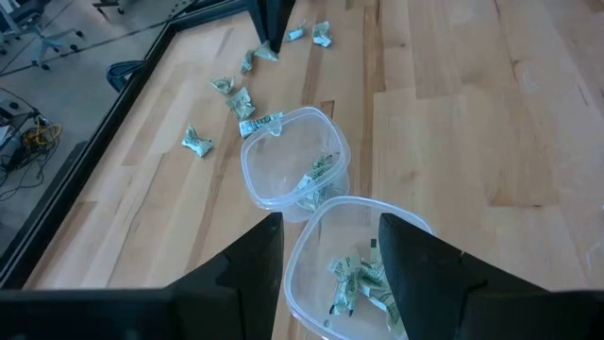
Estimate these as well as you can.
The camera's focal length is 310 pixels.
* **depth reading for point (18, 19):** 145.2 in.
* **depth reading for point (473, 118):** 10.8 in.
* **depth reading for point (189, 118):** 16.9 in.
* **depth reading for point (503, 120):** 10.3 in.
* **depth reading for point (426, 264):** 2.9 in.
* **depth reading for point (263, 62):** 17.4 in.
